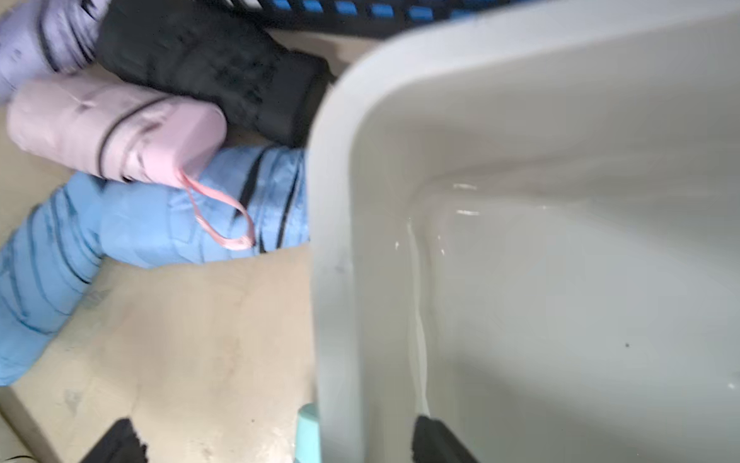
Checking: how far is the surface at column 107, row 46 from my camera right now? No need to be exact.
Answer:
25cm
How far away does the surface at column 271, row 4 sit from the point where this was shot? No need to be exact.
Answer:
25cm
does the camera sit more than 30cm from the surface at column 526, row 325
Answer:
nope
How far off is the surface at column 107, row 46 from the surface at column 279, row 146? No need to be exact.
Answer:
14cm
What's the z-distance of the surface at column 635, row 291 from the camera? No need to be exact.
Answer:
23cm
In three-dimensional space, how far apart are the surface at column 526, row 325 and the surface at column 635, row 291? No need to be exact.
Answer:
5cm
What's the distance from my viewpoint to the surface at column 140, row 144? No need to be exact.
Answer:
22cm
